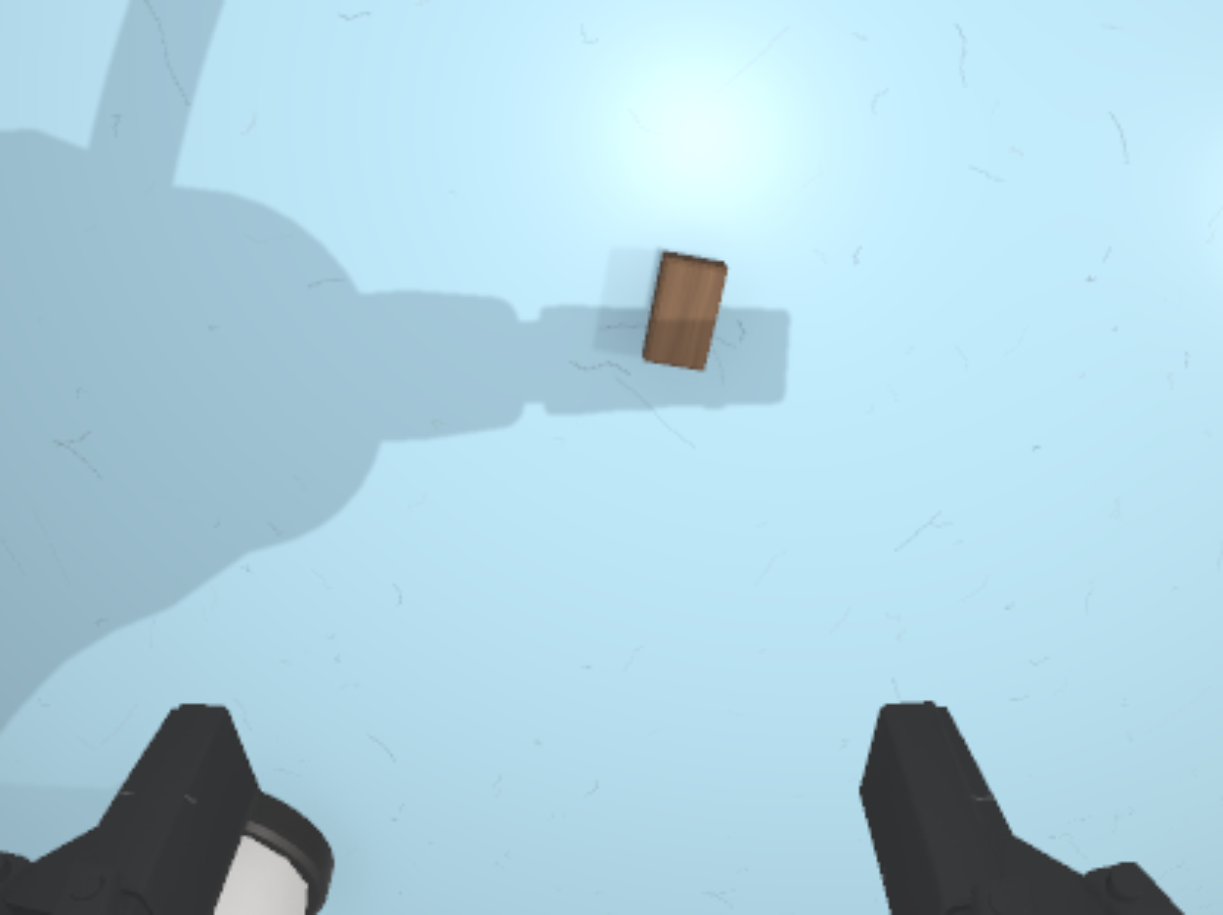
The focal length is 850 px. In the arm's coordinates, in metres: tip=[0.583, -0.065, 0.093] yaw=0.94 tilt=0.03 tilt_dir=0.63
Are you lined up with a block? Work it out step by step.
Block: pixel (684, 312)
Going straight down, the gripper lands at: (566, 360)
Gap right in the image ≈ 0.032 m
Gap up in the image ≈ 0.016 m
Image right, in the arm's axes = (cos(yaw), sin(yaw)) = (cos(0.94), sin(0.94)) = (0.590, 0.808)
Image up, in the arm's axes = (-sin(yaw), cos(yaw)) = (-0.808, 0.590)
Move = gap right × image right + gap up × image up = 0.032 × (0.590, 0.808) + 0.016 × (-0.808, 0.590) = (0.006, 0.035) m
Target = tip + move = (0.583, -0.065) + (0.006, 0.035) = (0.589, -0.030) m
Length of the move = √(0.006² + 0.035²) = 0.036 m
Lined up (within 0.02 m)? 0.036 ≥ 0.02, so no
